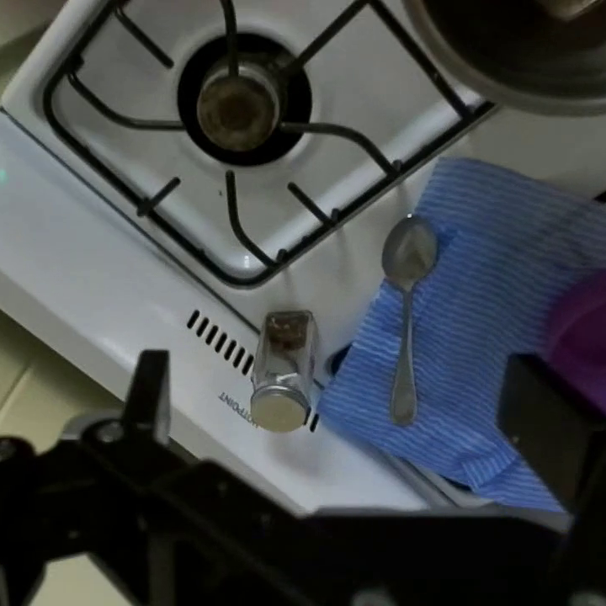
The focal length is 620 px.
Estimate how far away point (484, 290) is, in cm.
46.1
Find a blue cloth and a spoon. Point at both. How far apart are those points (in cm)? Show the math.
Blue cloth: pixel (531, 236), depth ~ 44.1 cm
Spoon: pixel (411, 245), depth ~ 46.0 cm
Difference across the image ~ 8.0 cm
Depth difference = 46.0 - 44.1 = 1.9 cm
Distance = sqrt(difference across the image**2 + depth difference**2) = sqrt(8.0**2 + 1.9**2) = 8.2 cm
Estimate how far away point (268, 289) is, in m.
0.53
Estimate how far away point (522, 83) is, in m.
0.29
